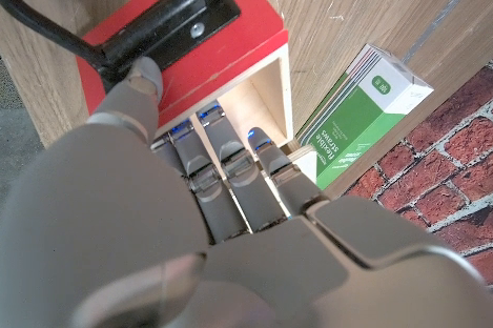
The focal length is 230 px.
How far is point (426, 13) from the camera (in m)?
0.29
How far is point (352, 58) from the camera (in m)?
0.30
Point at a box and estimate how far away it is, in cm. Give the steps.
Location: (377, 91)
Endpoints: (332, 90), (377, 140)
Apparent span = sqrt((377 - 332)^2 + (140 - 90)^2) = 67 px
Actual span ≈ 8.9 cm
Depth = focal length * actual span / apparent span = 230 * 8.9 / 67 = 30.6 cm
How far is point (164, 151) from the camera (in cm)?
14.3
